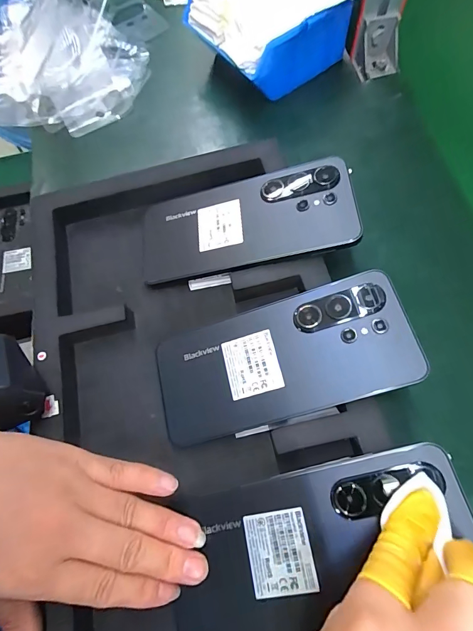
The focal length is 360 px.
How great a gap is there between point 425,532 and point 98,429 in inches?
8.29

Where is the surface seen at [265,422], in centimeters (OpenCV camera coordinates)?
(1.8, 6.7, 22.7)

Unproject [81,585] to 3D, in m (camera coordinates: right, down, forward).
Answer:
(-0.078, 0.136, 0.181)

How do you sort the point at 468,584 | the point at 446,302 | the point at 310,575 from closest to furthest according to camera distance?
the point at 468,584
the point at 310,575
the point at 446,302

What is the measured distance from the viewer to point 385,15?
35.2 centimetres

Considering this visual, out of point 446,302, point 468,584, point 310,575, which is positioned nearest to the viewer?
point 468,584

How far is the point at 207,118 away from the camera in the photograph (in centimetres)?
37.9

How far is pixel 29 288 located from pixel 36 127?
0.684ft

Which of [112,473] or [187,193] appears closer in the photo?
[112,473]

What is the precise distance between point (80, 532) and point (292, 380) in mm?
143

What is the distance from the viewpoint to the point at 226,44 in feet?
1.139

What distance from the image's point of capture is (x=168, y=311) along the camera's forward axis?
28.8 cm

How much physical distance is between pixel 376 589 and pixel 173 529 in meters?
0.113

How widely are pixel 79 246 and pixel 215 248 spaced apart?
129 mm

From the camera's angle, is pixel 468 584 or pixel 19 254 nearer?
pixel 468 584

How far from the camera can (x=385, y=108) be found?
14.35 inches

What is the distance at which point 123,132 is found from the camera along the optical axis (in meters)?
0.383

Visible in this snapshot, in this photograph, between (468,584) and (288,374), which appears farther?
(288,374)

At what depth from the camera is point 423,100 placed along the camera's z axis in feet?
3.781

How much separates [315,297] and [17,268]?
45.5cm

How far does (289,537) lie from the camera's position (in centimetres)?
20.1

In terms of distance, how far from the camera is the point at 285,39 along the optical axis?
31.7cm

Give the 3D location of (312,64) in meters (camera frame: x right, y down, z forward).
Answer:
(0.077, -0.254, 0.363)
